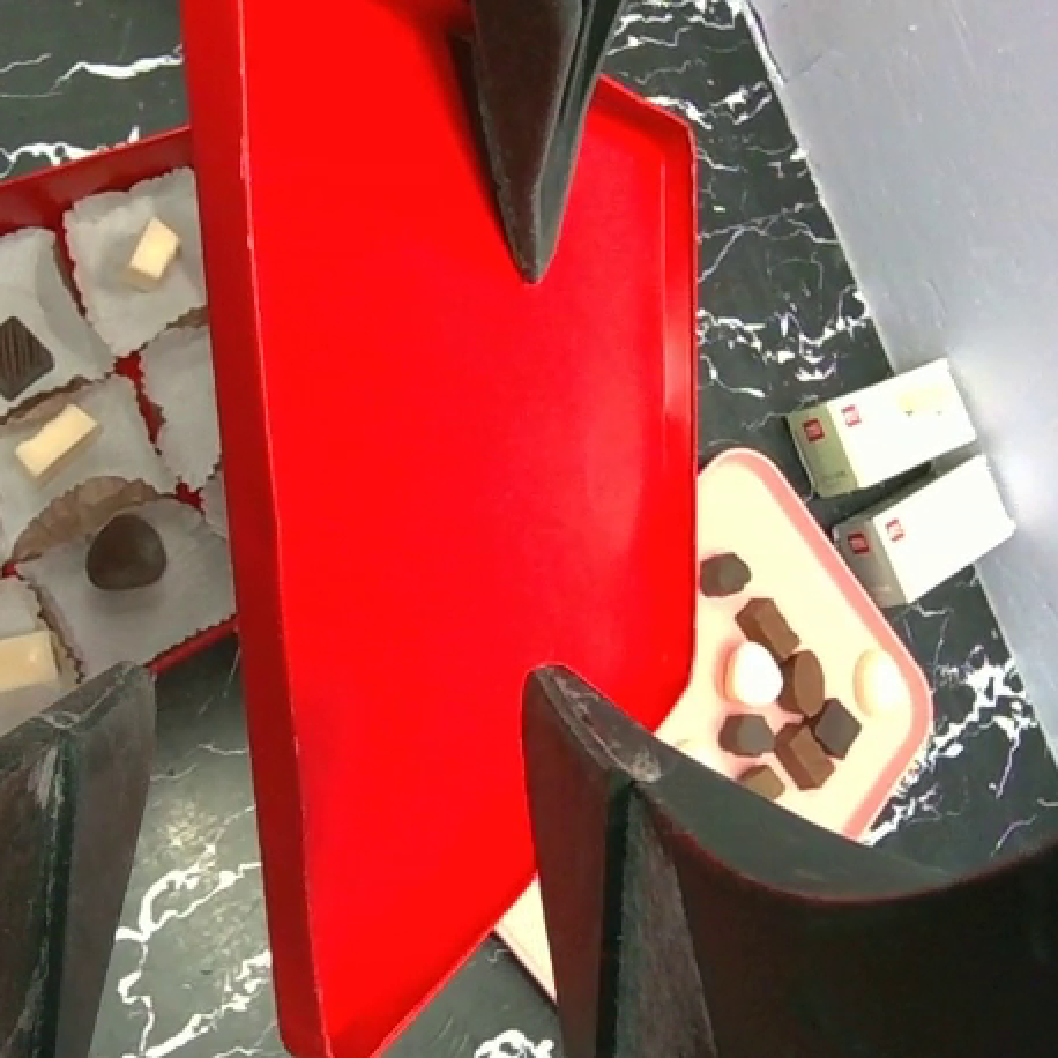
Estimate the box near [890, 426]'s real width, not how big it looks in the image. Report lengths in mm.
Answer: 54 millimetres
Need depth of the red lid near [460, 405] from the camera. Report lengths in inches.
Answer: 8.8 inches
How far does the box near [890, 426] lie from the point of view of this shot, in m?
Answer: 0.597 metres
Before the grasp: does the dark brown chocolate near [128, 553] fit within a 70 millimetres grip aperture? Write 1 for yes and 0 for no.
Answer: 1
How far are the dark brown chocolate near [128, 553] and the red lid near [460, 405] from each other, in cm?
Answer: 24.0 centimetres
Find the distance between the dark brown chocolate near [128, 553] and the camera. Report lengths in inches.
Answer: 16.8 inches
